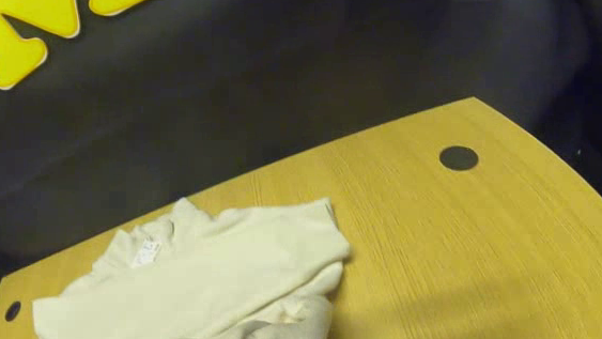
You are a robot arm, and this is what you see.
[request] For this image, determine the depth of the spot at (459, 264). Reply in plain English.
[reply] Depth: 0.325 m.
[request] is the spot at (64, 258) closer than 1 m to the camera
[reply] Yes.
[request] What is the Euclidean distance between the spot at (353, 78) and the spot at (114, 332)? Reply in plain English.
[reply] Estimated: 0.541 m.
[request] From where the camera is, is the spot at (353, 78) the more distant one compared to the spot at (495, 197)?
[reply] Yes.
[request] Who is nearer to the camera, the spot at (37, 107) or the spot at (419, 314)? Reply in plain English.
[reply] It's the spot at (419, 314).
[request] Could you check if the spot at (114, 332) is closer to the camera than 0.54 m?
[reply] Yes.
[request] If I drew a straight line from the spot at (64, 258) to the spot at (459, 264), how long would it be? Reply in plain English.
[reply] roughly 0.712 m
[request] How far do you reckon the spot at (419, 314) is from the spot at (495, 197)? Reply in plain English.
[reply] Around 0.203 m.
